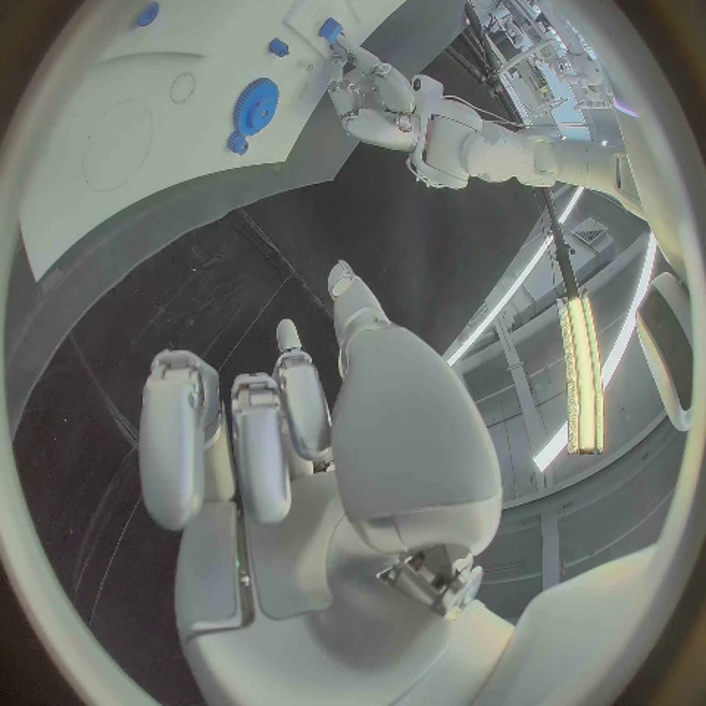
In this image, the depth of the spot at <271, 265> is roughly 34.8 in.
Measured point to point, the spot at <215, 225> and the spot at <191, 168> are 27.4 in apart.
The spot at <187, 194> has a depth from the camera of 6.7 in.
